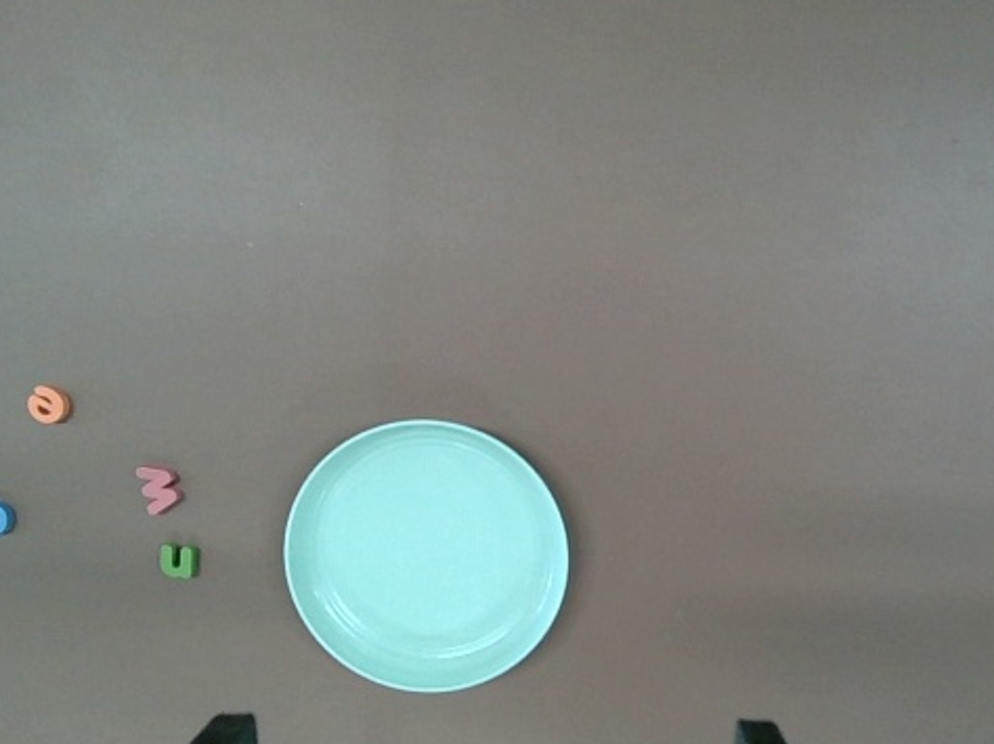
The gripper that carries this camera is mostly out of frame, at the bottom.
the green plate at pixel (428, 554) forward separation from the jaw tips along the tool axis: 419 millimetres.
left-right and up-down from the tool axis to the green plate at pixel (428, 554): Left by 78 millimetres and down by 69 millimetres.
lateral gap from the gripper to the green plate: Left by 78 millimetres.
